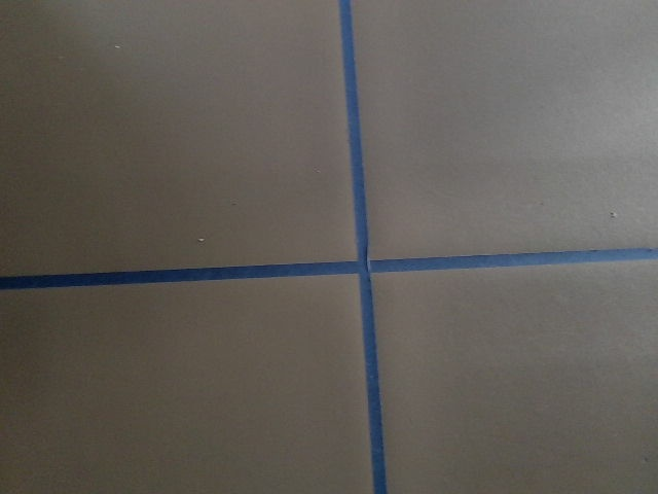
1. how far apart the spot at (130, 193) and the spot at (517, 68)
(a) 13 inches
(b) 7 inches
a
2. how far the spot at (39, 459) from the spot at (105, 379)
(a) 5 inches
(b) 3 inches
b
3. If you stretched a string from the spot at (598, 281) straight to the spot at (116, 215), how long would it be?
(a) 7 inches
(b) 32 inches
(c) 67 inches
(d) 15 inches
d
4. Is the spot at (130, 193) in excess of 6 inches from the lens?
(a) Yes
(b) No
a
